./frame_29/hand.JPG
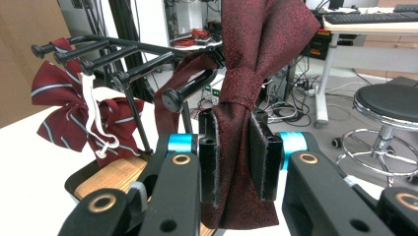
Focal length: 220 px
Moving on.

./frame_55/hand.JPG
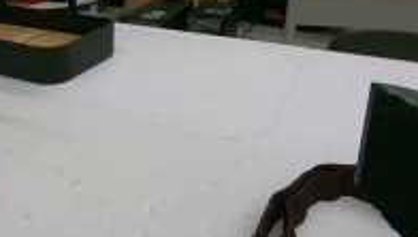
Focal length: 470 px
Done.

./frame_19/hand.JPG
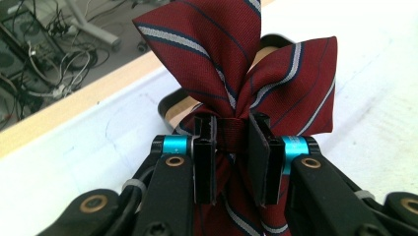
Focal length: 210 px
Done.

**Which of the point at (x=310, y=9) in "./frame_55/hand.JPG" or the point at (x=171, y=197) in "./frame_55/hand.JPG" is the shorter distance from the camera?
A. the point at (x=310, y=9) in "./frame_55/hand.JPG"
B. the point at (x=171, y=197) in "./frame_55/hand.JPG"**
B

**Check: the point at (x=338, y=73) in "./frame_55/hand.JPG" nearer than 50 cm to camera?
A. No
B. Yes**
B

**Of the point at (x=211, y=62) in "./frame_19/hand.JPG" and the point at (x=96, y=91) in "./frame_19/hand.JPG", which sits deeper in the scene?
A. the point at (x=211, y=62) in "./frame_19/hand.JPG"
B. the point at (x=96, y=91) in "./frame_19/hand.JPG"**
B

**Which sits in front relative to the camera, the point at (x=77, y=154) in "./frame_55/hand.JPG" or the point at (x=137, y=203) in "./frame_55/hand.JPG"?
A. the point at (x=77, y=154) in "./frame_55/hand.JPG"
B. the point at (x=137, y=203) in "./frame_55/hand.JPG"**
B

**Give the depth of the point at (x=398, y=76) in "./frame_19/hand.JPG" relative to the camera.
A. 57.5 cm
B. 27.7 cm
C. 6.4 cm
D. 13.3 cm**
B

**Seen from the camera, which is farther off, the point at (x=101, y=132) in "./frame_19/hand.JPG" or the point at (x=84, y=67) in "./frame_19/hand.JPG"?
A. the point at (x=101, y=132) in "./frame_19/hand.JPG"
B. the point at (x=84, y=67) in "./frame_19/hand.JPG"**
B

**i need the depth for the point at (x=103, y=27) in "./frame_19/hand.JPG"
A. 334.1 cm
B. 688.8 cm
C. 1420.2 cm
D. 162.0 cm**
D

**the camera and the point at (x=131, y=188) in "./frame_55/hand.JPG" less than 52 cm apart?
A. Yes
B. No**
A

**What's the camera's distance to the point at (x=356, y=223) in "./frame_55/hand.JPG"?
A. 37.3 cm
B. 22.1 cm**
B

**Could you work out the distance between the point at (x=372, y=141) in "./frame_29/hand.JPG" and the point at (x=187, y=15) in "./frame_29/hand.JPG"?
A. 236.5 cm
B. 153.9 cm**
A

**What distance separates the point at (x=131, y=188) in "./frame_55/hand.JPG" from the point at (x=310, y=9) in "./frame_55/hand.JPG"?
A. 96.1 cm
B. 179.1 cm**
B

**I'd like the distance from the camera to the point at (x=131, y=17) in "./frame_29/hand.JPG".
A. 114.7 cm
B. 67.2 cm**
A

